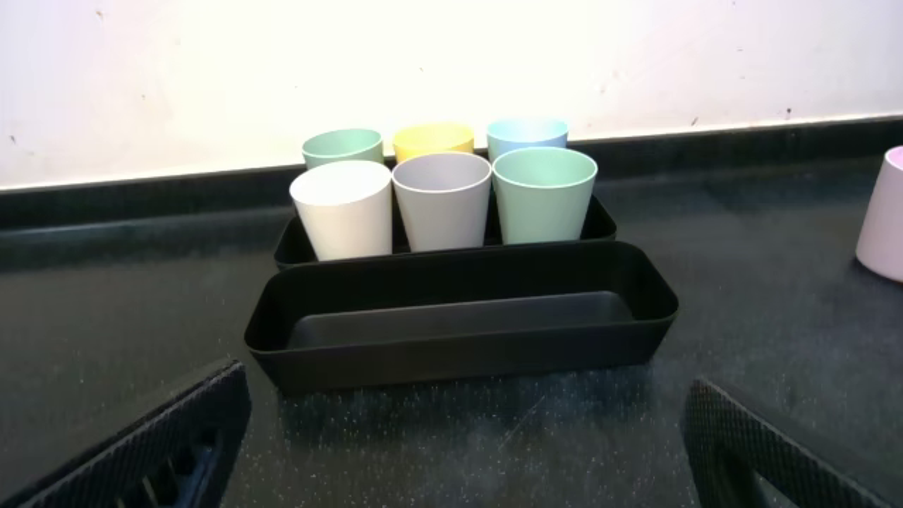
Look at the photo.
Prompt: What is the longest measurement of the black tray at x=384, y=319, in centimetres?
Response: Approximately 28.5 cm

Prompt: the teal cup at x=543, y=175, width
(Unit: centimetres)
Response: Approximately 7.4 cm

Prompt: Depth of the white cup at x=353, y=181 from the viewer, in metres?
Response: Approximately 0.396 m

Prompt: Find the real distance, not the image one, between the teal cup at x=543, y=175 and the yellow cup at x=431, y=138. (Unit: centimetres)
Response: Approximately 12.0 cm

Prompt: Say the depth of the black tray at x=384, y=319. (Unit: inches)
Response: Approximately 14.2 in

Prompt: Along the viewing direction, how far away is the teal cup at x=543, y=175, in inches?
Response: Approximately 16.4 in

